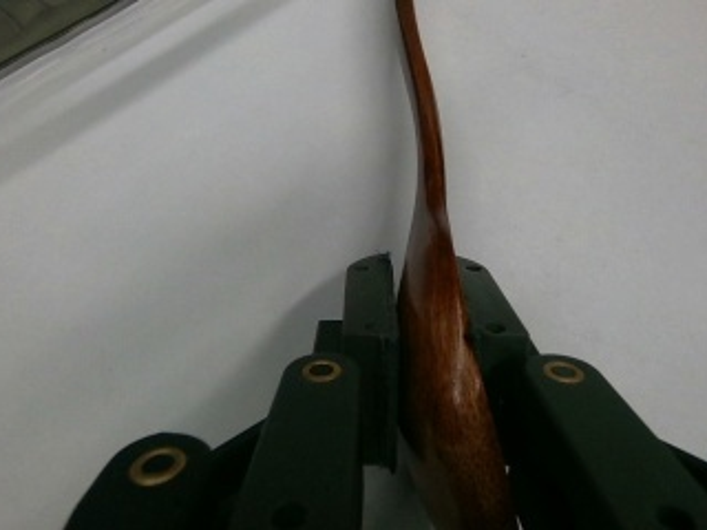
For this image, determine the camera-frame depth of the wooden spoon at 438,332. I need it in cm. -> 7.6
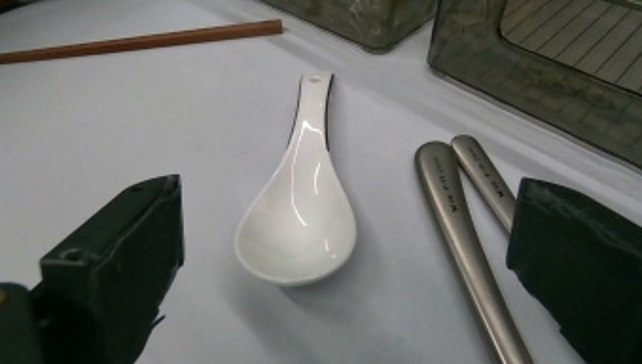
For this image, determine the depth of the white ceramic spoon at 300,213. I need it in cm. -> 15.9
